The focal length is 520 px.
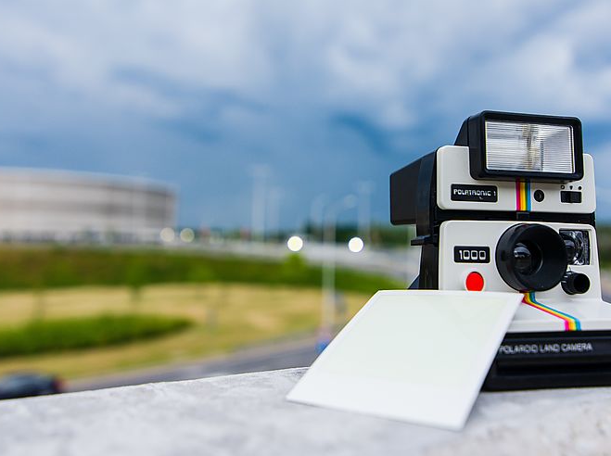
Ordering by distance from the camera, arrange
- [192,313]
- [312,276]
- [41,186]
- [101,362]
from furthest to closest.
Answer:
[41,186] > [312,276] > [192,313] > [101,362]

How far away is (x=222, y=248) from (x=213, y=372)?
78.9 ft

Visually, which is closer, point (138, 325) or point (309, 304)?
point (138, 325)

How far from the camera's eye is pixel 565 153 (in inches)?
75.6

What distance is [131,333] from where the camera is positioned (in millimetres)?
24430

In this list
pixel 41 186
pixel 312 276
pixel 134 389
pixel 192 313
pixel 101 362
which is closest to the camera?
pixel 134 389

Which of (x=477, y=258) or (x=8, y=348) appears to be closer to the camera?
(x=477, y=258)

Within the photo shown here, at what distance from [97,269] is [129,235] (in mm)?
30065

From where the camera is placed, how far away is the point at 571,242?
1.88 meters

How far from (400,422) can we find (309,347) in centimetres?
2155

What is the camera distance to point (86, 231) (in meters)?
60.7

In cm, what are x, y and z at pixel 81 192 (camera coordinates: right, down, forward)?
(-2642, -418, 6099)

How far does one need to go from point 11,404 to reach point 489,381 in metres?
1.35

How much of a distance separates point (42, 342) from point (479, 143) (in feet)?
81.3

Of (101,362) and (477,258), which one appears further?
(101,362)

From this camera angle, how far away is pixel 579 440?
122 cm

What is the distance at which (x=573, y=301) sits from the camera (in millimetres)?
1849

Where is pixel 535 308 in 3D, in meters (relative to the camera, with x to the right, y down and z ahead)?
(0.74, 0.26, 1.72)

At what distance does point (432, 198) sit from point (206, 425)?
1057 mm

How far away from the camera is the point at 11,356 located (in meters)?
22.2

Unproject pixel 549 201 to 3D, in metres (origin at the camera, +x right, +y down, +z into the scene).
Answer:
(0.88, -0.09, 1.91)

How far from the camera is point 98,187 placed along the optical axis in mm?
62256

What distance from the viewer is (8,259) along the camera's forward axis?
34.3m
